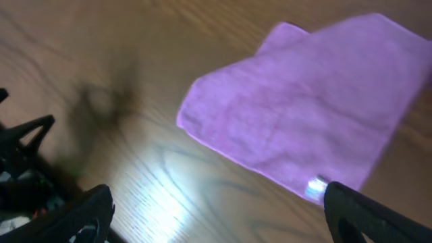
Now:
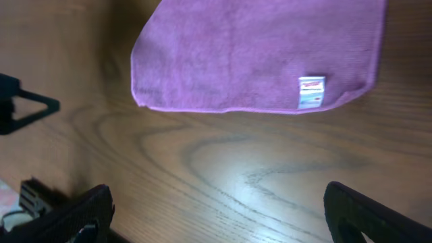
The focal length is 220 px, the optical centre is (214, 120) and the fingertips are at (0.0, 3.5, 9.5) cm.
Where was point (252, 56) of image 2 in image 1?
[288, 143]
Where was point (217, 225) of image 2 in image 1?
out of view
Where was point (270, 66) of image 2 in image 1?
[297, 157]
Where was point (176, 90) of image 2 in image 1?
[216, 132]
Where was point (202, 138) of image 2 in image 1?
[224, 178]
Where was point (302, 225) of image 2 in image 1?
out of view
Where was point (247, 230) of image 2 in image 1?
out of view
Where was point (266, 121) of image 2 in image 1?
[279, 190]
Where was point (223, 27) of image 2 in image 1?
[276, 109]
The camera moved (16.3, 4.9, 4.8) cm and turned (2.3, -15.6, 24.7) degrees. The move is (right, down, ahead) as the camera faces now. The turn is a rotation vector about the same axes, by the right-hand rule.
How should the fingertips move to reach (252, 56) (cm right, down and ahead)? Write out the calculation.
Match in image 1: (288, 143)
Lens distortion: small
Corrected for the turn = (288, 143) rotated by (-2.3, 15.6, -24.7) degrees = (367, 104)
Disparity in x = 367 − 252 = 115 px
Pixels from centre = 367 − 214 = 153 px
Depth = (focal length × move right − pixels from centre × move ahead) / disparity = (220 × 16.3 − 153 × 4.8) / 115 = (3586 − 734.4) / 115 = 2851.6 / 115 = 24.8 cm
Right of the camera = (x − centre x) × depth / focal length = (252 − 214) × 24.8 / 220 = 4.3 cm
Down from the camera = (y − centre y) × depth / focal length = (56 − 120) × 24.8 / 220 = -7.2 cm
From the fingertips = (right, down, depth) − fingertips = (4.3, -7.2, 24.8) − (0.0, 3.5, 9.5) = (4.3, -10.7, 15.3) cm
Would the fingertips close on that exact spot? no
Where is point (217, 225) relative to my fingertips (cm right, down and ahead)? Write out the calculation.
Match in image 1: out of view, so can't triangulate
Depth ≈ 26.5 cm
Right of the camera ≈ 0.4 cm
Down from the camera ≈ 12.8 cm
From the fingertips = (right, down, depth) − fingertips = (0.4, 12.8, 26.5) − (0.0, 3.5, 9.5) = (0.4, 9.3, 17.0) cm
Would the fingertips close on that exact spot? no
